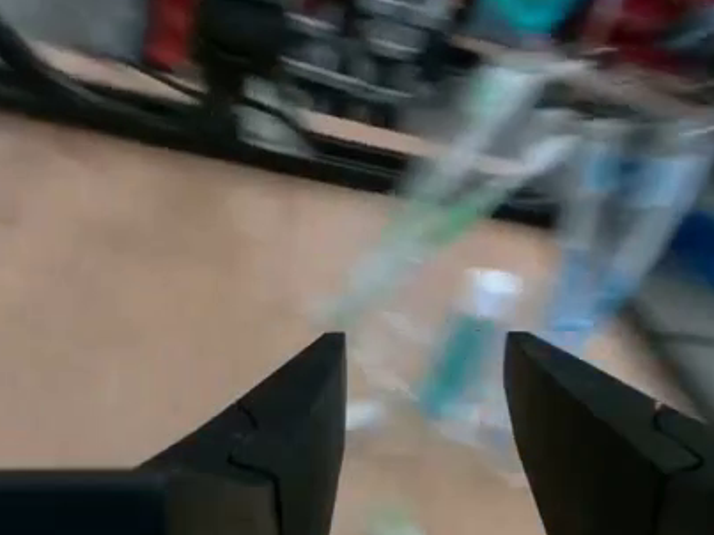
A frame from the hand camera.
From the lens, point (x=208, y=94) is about 51.4cm away.
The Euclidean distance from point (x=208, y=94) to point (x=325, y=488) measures 48.7cm.
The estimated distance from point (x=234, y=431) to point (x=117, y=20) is 274.6cm.
